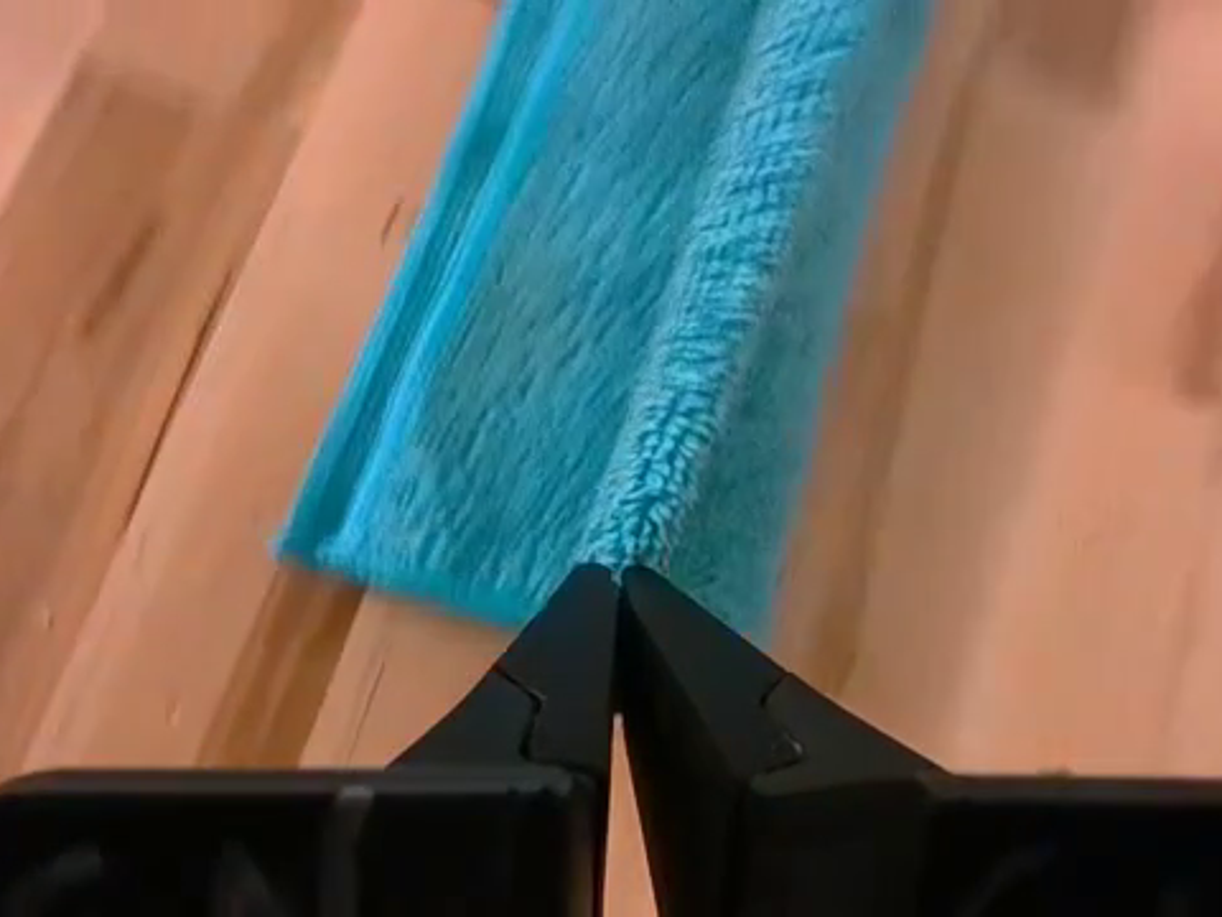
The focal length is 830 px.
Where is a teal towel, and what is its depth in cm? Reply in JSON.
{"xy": [574, 424], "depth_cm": 16.7}
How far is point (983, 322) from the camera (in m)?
0.20
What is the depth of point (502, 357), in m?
0.17
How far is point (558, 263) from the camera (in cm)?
17.2
